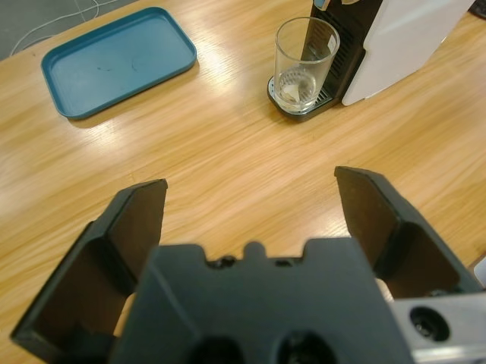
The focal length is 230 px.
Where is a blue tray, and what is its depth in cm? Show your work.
Position in the image: (102, 67)
Endpoints: (50, 92), (182, 30)
Apparent size = √((182 - 50)² + (92 - 30)²) = 146 px
Actual size ≈ 24.2 cm
Depth = focal length × actual size / apparent size = 230 × 24.2 / 146 = 38.1 cm
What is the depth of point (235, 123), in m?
0.346
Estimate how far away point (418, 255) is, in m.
0.071
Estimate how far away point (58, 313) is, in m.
0.057
